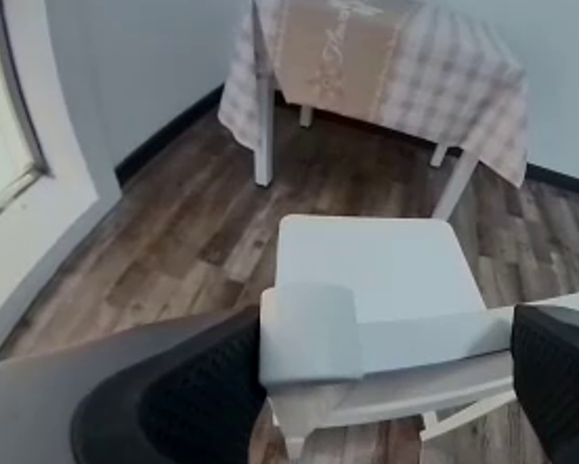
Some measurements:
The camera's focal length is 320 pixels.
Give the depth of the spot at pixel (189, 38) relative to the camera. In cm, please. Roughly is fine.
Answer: Roughly 124cm
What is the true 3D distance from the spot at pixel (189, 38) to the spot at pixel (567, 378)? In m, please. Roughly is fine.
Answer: Roughly 1.54m
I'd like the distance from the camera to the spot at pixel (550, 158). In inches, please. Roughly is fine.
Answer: Roughly 51in
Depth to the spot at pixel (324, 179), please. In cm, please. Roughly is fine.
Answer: Roughly 137cm
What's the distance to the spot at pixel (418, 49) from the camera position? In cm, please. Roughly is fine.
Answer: Roughly 67cm
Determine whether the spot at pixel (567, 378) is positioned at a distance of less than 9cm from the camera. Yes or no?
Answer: Yes
